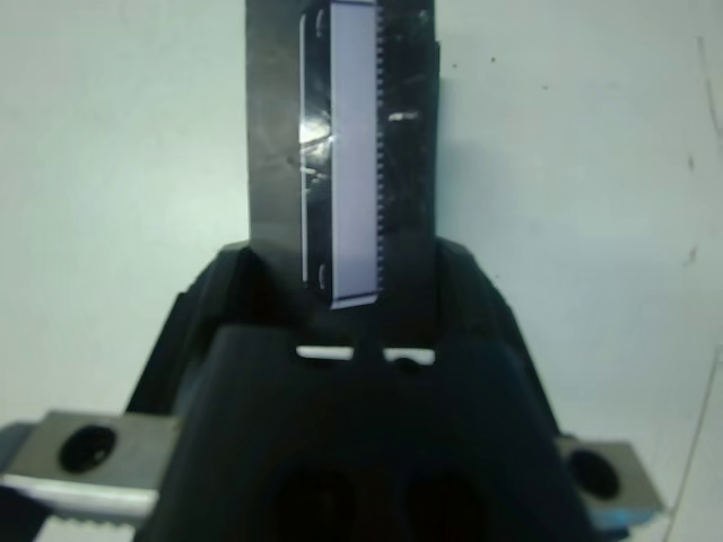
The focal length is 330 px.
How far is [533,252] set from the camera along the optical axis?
17.2cm

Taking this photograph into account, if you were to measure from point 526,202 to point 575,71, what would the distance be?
0.08 meters

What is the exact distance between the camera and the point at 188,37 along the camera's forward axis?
193 mm

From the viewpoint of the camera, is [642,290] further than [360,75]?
Yes

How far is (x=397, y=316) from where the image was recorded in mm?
93

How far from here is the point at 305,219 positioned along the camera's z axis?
0.09m

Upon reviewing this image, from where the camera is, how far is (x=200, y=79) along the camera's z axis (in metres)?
0.19

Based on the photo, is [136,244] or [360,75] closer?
[360,75]

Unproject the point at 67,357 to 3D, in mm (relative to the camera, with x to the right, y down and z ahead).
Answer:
(-151, 47, 182)

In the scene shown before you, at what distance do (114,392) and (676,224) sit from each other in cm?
30.9

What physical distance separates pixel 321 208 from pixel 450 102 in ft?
0.43

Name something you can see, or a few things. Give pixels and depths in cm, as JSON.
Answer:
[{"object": "lid", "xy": [343, 136], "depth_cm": 9.0}]

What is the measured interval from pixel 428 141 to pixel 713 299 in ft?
0.63

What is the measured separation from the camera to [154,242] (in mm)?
184

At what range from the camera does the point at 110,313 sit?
18.3 cm

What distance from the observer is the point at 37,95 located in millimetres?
196

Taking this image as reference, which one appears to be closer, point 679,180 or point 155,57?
point 679,180

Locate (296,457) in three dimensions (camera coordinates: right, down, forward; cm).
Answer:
(-0.6, 2.3, 4.2)
